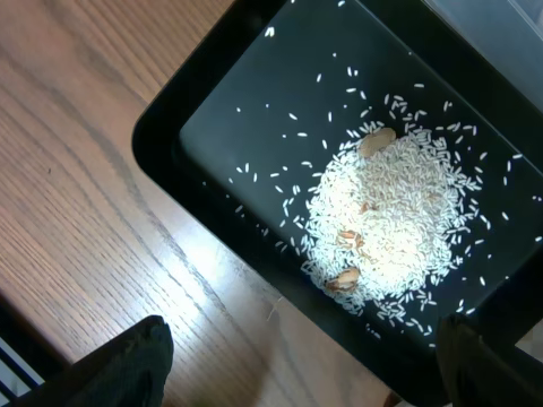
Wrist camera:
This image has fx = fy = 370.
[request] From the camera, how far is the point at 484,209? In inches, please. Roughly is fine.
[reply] 10 in
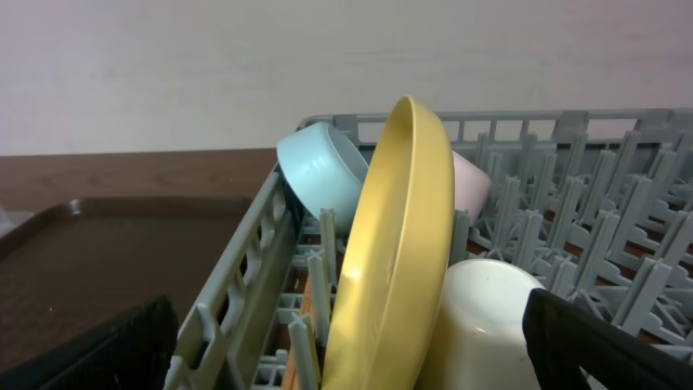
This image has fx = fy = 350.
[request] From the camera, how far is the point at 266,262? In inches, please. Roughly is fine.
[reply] 11 in
